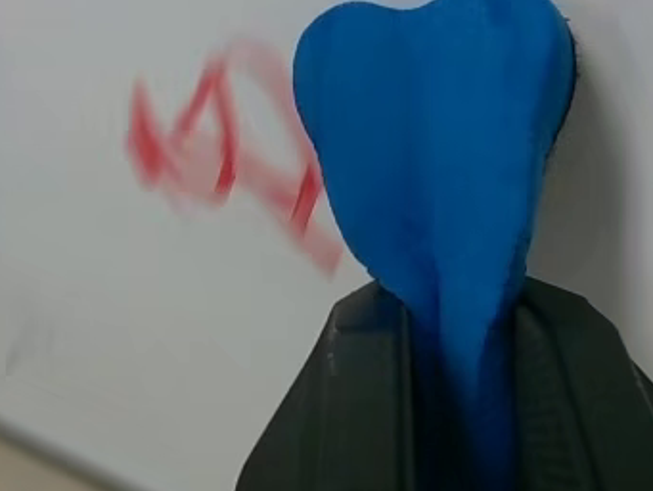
How far does the camera sit from the eraser @ column 435, row 144? Use cm. Roughly is fine. Approximately 9 cm.
How far does the camera sit from the surface at column 370, row 271? Use cm. Roughly is fine. Approximately 9 cm.
How far does the camera sit from the surface at column 0, row 305? Use cm. Roughly is fine. Approximately 17 cm.
How far does the camera sit from the surface at column 609, row 100? Use cm. Roughly is fine. Approximately 10 cm.
